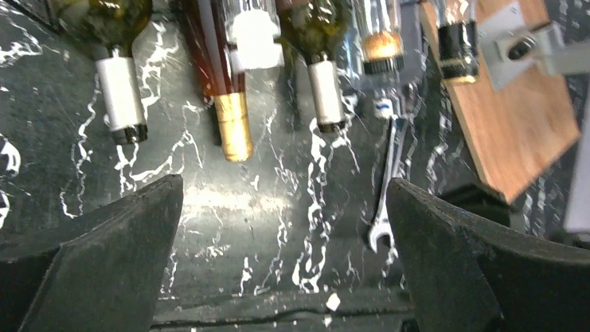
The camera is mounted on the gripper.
Input: If we only count the gripper's forward direction, how far is the wine bottle at (103, 17) from the fingertips?
Output: Close to 16 centimeters.
Input: Would you say the wine bottle at (103, 17) is left or right of the gripper?
Output: Left, no doubt.
Input: Relative to my fingertips, how far to the side is the wrench at (380, 228)?
Output: Probably 12 centimeters right.
